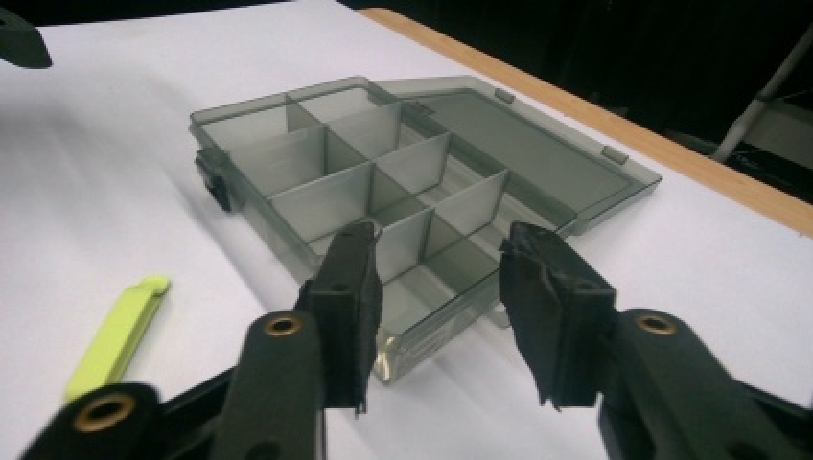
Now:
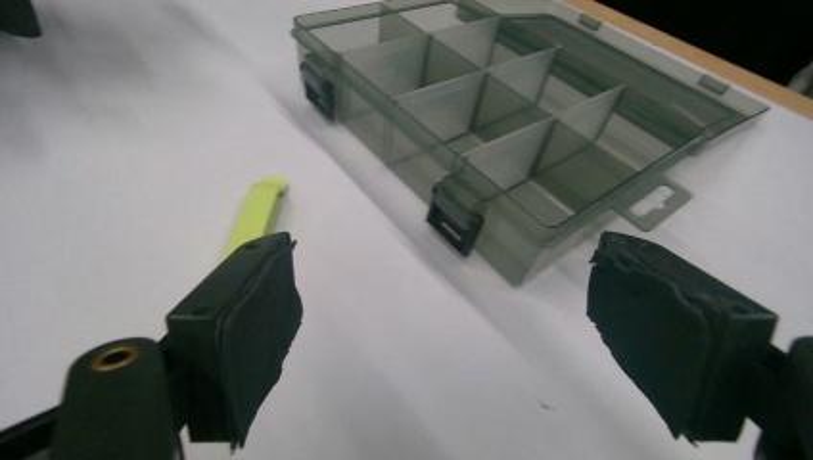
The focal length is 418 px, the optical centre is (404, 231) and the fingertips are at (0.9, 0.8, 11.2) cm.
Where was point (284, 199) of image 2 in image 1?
[162, 299]
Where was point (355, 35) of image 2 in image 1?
[260, 124]
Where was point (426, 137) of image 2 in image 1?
[293, 236]
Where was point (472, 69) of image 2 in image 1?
[359, 161]
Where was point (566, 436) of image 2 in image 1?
out of view
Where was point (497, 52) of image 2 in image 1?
[405, 133]
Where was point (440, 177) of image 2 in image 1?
[307, 275]
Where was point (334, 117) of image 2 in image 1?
[231, 208]
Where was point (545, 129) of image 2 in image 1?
[423, 219]
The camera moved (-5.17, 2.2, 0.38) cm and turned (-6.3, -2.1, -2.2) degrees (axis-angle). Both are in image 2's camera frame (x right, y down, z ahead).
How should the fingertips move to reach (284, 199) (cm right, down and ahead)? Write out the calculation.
Same point in image 1: (162, 299)
Lens distortion: small
Without the rotation = (162, 299) rotated by (6.3, 2.1, 2.2) degrees = (183, 243)
Parallax in x = 183 - 284 = -101 px
Pixels from centre = 183 - 404 = -221 px
Depth = (focal length × move right - pixels from centre × move ahead) / parallax = (418 × (-5.17) - (-221) × 0.38) / (-101) = (-2161.06 - (-83.98)) / (-101) = -2077.08 / (-101) = 20.6 cm
Right of the camera = (x - centre x) × depth / focal length = (284 - 404) × 20.6 / 418 = -5.9 cm
Down from the camera = (y - centre y) × depth / focal length = (199 - 231) × 20.6 / 418 = -1.6 cm
From the fingertips = (right, down, depth) - fingertips = (-5.9, -1.6, 20.6) - (0.9, 0.8, 11.2) = (-6.8, -2.4, 9.4) cm
Is that point where the fingertips would close? no
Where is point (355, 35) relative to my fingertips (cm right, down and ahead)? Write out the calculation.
Same point in image 1: (260, 124)
Lens distortion: small
Without the rotation = (260, 124) rotated by (6.3, 2.1, 2.2) degrees = (277, 70)
Parallax in x = 277 - 355 = -78 px
Pixels from centre = 277 - 404 = -127 px
Depth = (focal length × move right - pixels from centre × move ahead) / parallax = (418 × (-5.17) - (-127) × 0.38) / (-78) = (-2161.06 - (-48.26)) / (-78) = -2112.8 / (-78) = 27.1 cm
Right of the camera = (x - centre x) × depth / focal length = (355 - 404) × 27.1 / 418 = -3.2 cm
Down from the camera = (y - centre y) × depth / focal length = (35 - 231) × 27.1 / 418 = -12.7 cm
From the fingertips = (right, down, depth) - fingertips = (-3.2, -12.7, 27.1) - (0.9, 0.8, 11.2) = (-4.1, -13.5, 15.9) cm
Is that point where the fingertips would close? no
